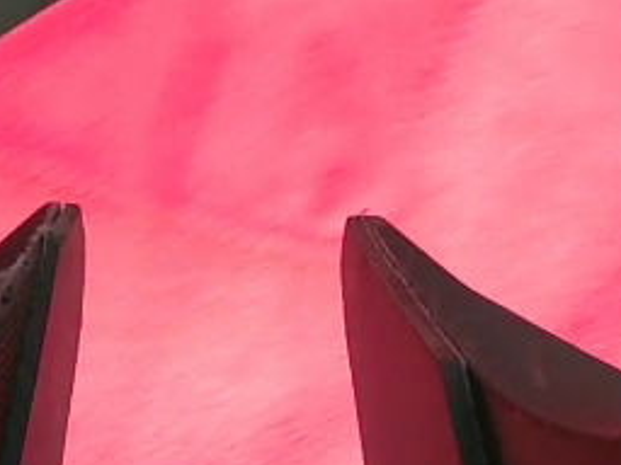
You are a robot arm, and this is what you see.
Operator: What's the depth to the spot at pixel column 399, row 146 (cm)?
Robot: 21.3 cm
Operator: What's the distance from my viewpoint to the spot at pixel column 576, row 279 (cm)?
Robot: 23.5 cm
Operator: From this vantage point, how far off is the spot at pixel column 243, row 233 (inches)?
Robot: 8.3 in
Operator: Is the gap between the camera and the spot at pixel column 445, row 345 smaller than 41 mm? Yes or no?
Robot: no
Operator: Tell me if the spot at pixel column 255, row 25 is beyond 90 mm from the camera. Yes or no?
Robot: yes
